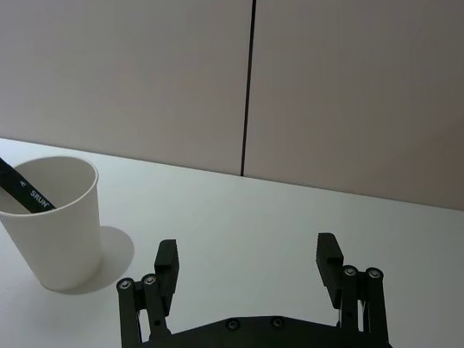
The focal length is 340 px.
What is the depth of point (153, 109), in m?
0.531
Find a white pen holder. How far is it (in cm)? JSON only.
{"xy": [47, 221], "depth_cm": 30.6}
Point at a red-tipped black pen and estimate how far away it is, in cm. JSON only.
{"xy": [9, 177], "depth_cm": 32.3}
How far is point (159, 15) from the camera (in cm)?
45.6
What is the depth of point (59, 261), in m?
0.336
